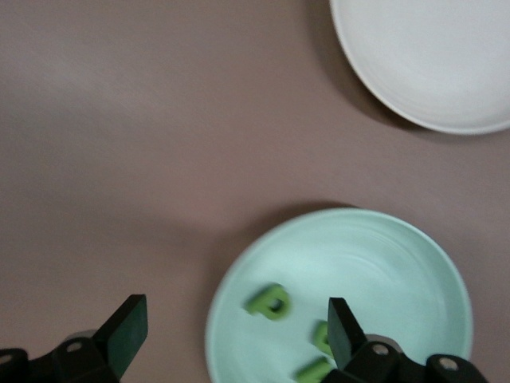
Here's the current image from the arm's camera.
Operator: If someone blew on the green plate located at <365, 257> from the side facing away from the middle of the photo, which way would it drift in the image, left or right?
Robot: Left.
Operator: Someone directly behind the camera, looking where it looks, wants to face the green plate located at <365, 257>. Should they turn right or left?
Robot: Right.
